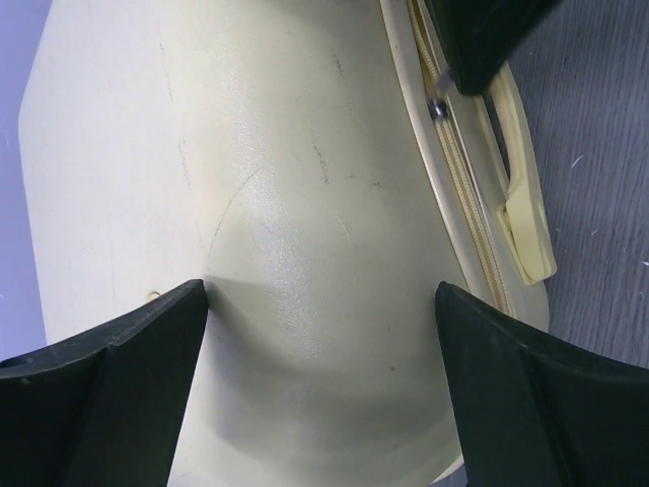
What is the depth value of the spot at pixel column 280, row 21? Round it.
about 0.16 metres
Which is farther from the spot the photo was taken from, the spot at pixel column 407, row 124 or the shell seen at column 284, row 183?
the spot at pixel column 407, row 124
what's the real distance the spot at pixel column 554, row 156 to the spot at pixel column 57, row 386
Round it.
about 0.30 metres
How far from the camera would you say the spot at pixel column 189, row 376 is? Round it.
about 0.13 metres
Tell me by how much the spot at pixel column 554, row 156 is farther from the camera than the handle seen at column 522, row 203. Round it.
about 0.06 metres
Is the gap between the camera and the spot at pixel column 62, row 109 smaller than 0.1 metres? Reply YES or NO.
NO
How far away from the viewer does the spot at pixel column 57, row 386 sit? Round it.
about 0.07 metres
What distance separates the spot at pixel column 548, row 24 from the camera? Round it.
about 0.27 metres
